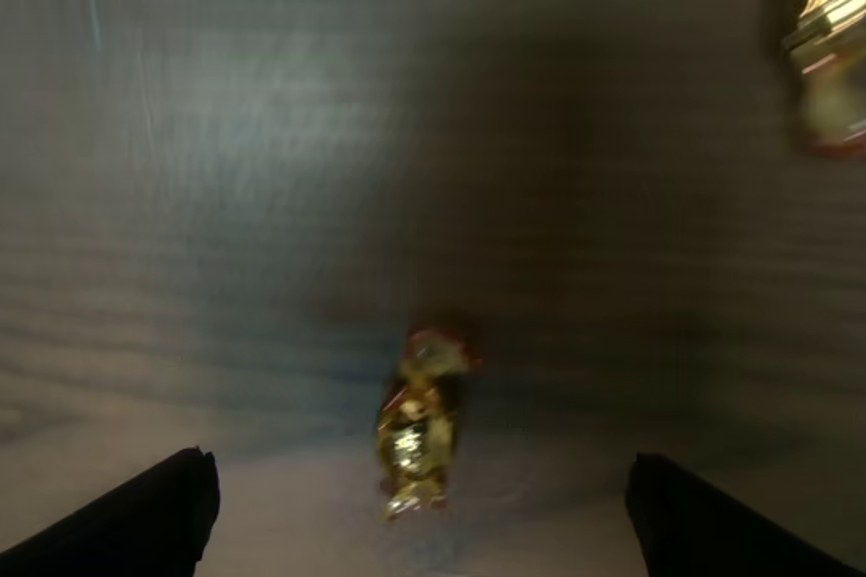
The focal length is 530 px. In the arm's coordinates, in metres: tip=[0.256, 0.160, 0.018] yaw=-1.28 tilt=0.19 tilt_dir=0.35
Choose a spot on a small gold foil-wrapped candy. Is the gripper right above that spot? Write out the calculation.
Small gold foil-wrapped candy: pixel (419, 420)
Spot straight below the gripper: (433, 385)
Offset right in the image ≈ -0.002 m
Offset up in the image ≈ -0.008 m
Image right, in the arm's axes = (cos(yaw), sin(yaw)) = (cos(-1.28), sin(-1.28)) = (0.287, -0.958)
Image up, in the arm's axes = (-sin(yaw), cos(yaw)) = (0.958, 0.287)
Move = offset right · image right + offset up · image up = -0.002 · (0.287, -0.958) + (-0.008) · (0.958, 0.287) = (-0.008, 0.000) m
New position = tip + move = (0.256, 0.160) + (-0.008, 0.000) = (0.248, 0.160) m
Distance to move = √((-0.008)² + 0.000²) = 0.008 m
Lined up (within 0.02 m)? 0.008 < 0.02, so yes
